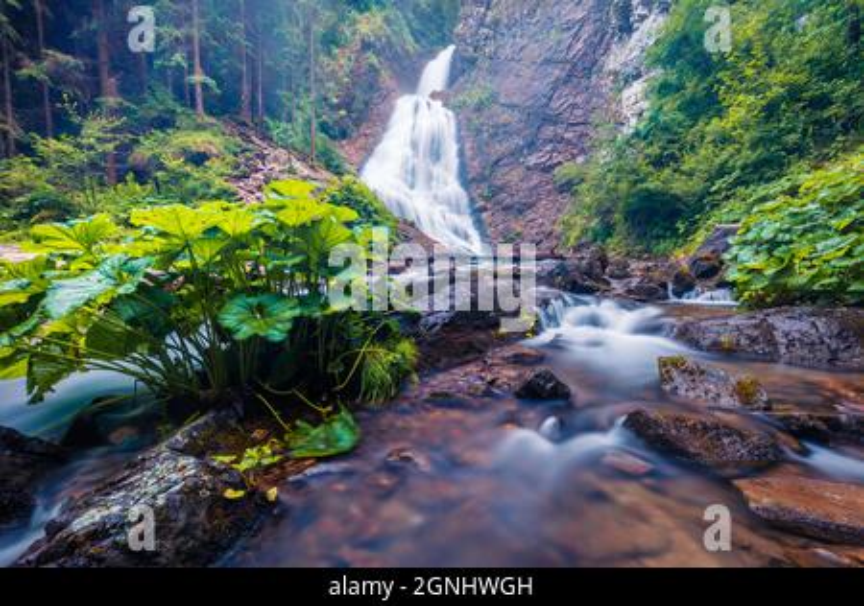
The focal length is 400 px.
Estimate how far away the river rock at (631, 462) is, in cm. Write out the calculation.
Endpoints: (603, 456), (652, 472)
Real size: about 31.8 cm
Apparent size = sqrt((652 - 603)^2 + (472 - 456)^2) = 52 px
Depth = focal length * real size / apparent size = 400 * 31.8 / 52 = 244.6 cm
